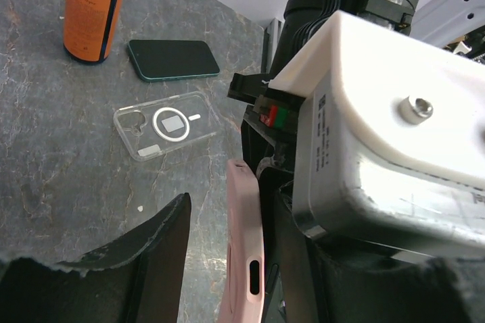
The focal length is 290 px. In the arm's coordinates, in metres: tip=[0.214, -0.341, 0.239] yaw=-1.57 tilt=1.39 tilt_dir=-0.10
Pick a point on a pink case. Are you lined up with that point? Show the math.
Pink case: at (242, 300)
Going straight down, the gripper lands at: (232, 199)
Offset right in the image ≈ 0.018 m
Offset up in the image ≈ -0.045 m
Image right, in the arm's axes = (cos(yaw), sin(yaw)) = (cos(-1.57), sin(-1.57)) = (0.001, -1.000)
Image up, in the arm's axes = (-sin(yaw), cos(yaw)) = (1.000, 0.001)
Move = offset right × image right + offset up × image up = 0.018 × (0.001, -1.000) + (-0.045) × (1.000, 0.001) = (-0.045, -0.018) m
Target = tip + move = (0.214, -0.341) + (-0.045, -0.018) = (0.169, -0.359) m
Distance to move = √((-0.045)² + (-0.018)²) = 0.048 m
Lined up (within 0.02 m)? 0.048 ≥ 0.02, so no
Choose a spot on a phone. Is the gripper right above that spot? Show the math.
Phone: at (166, 60)
Going straight down, the gripper lands at: (232, 199)
Offset right in the image ≈ -0.007 m
Offset up in the image ≈ 0.302 m
Image right, in the arm's axes = (cos(yaw), sin(yaw)) = (cos(-1.57), sin(-1.57)) = (0.001, -1.000)
Image up, in the arm's axes = (-sin(yaw), cos(yaw)) = (1.000, 0.001)
Move = offset right × image right + offset up × image up = -0.007 × (0.001, -1.000) + 0.302 × (1.000, 0.001) = (0.302, 0.007) m
Target = tip + move = (0.214, -0.341) + (0.302, 0.007) = (0.516, -0.334) m
Distance to move = √(0.302² + 0.007²) = 0.302 m
Lined up (within 0.02 m)? 0.302 ≥ 0.02, so no
